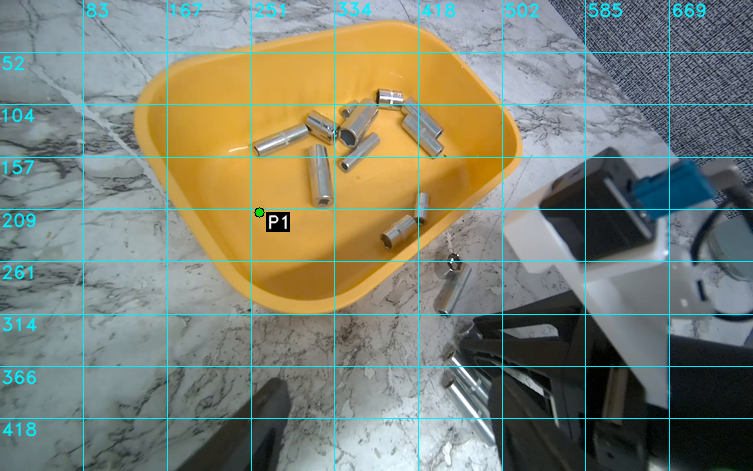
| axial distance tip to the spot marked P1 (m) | 0.11 |
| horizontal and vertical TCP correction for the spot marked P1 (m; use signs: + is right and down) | (-0.09, -0.02) |
